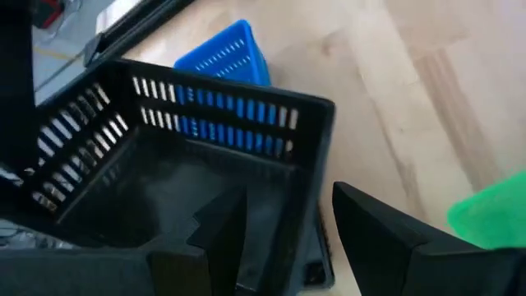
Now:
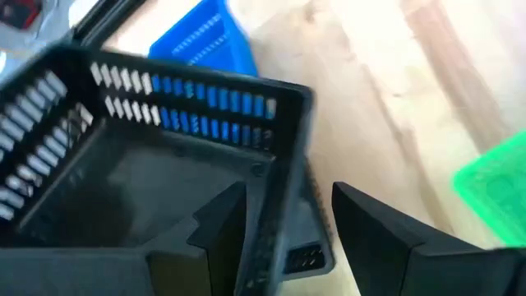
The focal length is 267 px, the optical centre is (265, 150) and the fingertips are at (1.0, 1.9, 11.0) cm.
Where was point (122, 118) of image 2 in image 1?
[156, 127]
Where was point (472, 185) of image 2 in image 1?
[465, 221]
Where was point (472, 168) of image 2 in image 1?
[465, 205]
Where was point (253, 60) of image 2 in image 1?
[271, 82]
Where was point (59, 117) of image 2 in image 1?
[99, 124]
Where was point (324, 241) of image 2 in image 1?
[326, 259]
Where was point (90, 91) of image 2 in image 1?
[129, 102]
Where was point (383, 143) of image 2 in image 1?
[386, 172]
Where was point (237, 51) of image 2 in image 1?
[257, 72]
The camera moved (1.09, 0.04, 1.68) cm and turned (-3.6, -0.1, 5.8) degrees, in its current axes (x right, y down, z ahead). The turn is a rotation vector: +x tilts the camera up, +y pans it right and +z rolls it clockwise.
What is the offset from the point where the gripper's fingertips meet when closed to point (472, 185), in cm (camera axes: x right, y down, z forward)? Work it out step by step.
Match in image 1: (465, 221)
Lens distortion: small
Without the rotation = (465, 221) rotated by (3.6, 0.1, -5.8) degrees = (469, 183)
Disparity in x = 469 − 472 = -3 px, too small to triangulate
Estimated depth ≈ 15.3 cm
Right of the camera ≈ 12.1 cm
Down from the camera ≈ 2.0 cm
From the fingertips = (right, down, depth) − fingertips = (12.1, 2.0, 15.3) − (1.0, 1.9, 11.0) = (11.1, 0.1, 4.3) cm
Between the fingers? no
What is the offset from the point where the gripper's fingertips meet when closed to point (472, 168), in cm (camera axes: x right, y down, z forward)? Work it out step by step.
Match in image 1: (465, 205)
Lens distortion: small
Without the rotation = (465, 205) rotated by (3.6, 0.1, -5.8) degrees = (468, 168)
Disparity in x = 468 − 472 = -4 px, too small to triangulate
Estimated depth ≈ 14.7 cm
Right of the camera = (x − centre x) × depth / focal length = (472 − 265) × 14.7 / 267 = 11.4 cm
Down from the camera = (y − centre y) × depth / focal length = (168 − 150) × 14.7 / 267 = 1.0 cm
From the fingertips = (right, down, depth) − fingertips = (11.4, 1.0, 14.7) − (1.0, 1.9, 11.0) = (10.4, -0.9, 3.7) cm
Between the fingers? no
